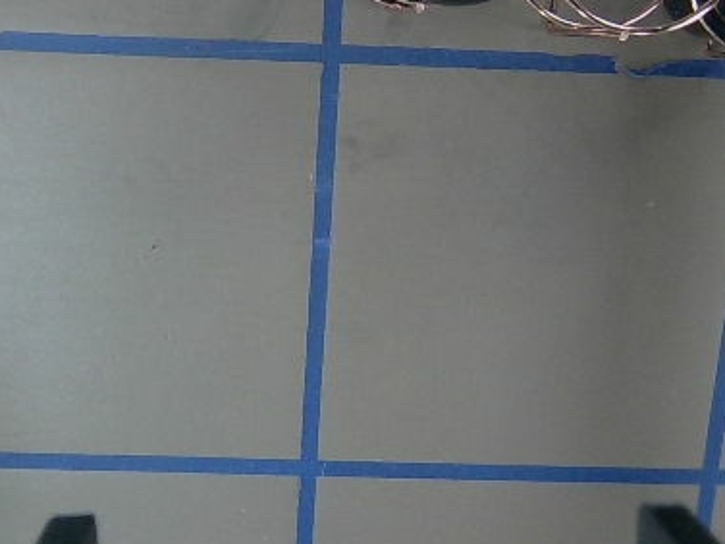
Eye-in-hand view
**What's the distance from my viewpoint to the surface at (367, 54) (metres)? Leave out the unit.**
0.474

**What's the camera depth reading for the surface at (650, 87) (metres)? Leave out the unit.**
0.494

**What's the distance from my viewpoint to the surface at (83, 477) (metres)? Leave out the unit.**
0.521

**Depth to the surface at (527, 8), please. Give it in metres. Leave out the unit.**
0.476

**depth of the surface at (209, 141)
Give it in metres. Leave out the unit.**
0.477

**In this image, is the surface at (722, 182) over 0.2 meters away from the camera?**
yes

